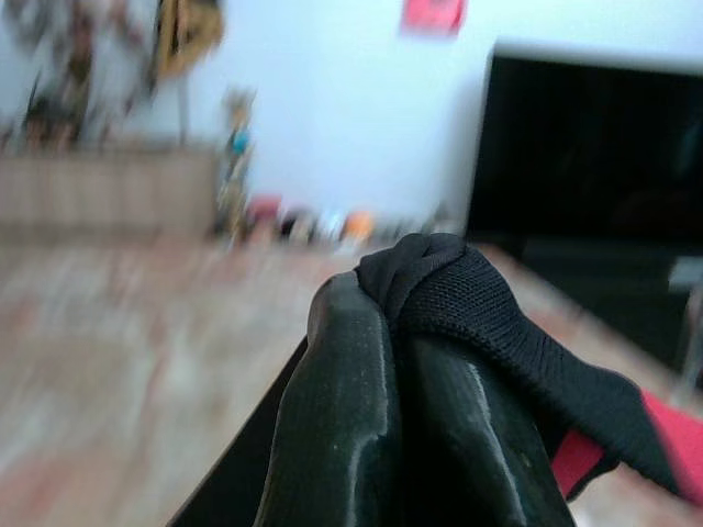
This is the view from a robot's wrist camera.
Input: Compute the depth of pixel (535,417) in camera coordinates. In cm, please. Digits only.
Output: 6.7
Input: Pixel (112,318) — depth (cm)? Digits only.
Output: 61.7
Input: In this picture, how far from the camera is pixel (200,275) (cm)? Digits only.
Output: 83.5
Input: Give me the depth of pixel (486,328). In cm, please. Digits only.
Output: 6.9
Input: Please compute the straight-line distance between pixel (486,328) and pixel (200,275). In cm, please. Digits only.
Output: 82.6
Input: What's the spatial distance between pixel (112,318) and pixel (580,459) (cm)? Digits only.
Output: 66.1
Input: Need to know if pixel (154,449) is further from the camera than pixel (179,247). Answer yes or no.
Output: No.
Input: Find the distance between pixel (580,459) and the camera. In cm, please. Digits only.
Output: 7.4
